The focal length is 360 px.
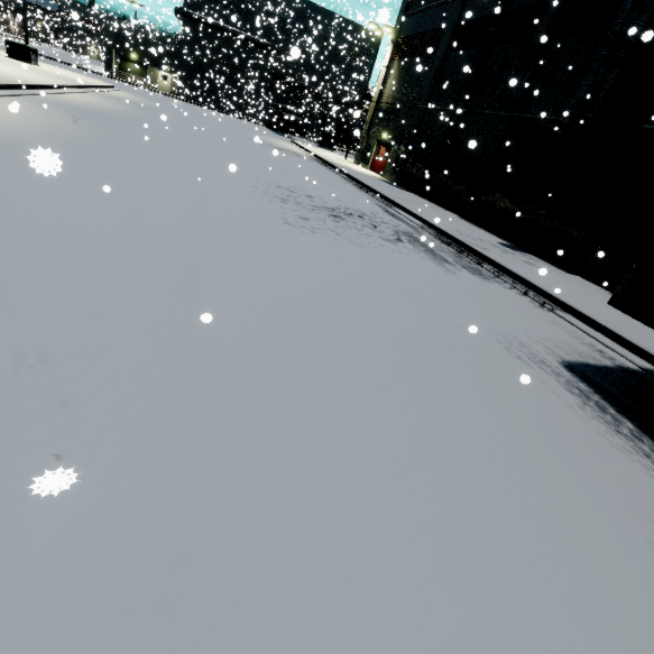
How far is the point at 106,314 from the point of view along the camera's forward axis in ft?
11.8

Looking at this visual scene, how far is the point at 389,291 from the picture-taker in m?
6.58

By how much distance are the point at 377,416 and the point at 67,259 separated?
4038mm

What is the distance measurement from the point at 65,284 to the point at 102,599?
10.6 feet

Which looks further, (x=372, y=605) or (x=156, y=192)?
(x=156, y=192)

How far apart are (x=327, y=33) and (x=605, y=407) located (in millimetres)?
57650

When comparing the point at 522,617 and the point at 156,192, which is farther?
the point at 156,192

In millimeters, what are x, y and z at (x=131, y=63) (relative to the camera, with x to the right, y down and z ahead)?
(-23705, -32115, 42808)

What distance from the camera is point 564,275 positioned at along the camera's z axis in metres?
12.2

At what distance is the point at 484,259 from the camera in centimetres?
1121

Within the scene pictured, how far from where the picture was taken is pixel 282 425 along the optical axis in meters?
3.01

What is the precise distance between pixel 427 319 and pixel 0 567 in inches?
215

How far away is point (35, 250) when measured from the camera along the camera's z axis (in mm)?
4237

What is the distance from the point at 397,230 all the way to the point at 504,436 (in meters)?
9.21

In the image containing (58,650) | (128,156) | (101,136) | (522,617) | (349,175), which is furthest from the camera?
(349,175)

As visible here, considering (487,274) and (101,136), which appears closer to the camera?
(487,274)

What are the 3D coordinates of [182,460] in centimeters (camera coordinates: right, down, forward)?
(-98, 91, 247)

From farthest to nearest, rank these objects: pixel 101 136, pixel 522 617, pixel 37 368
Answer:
pixel 101 136 > pixel 37 368 > pixel 522 617

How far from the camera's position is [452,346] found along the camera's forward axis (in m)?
5.33

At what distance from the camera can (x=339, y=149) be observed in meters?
50.5

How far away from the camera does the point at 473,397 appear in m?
4.26

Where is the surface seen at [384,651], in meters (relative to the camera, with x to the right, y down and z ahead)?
(0.30, 1.67, 1.89)

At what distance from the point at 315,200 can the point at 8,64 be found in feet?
68.8
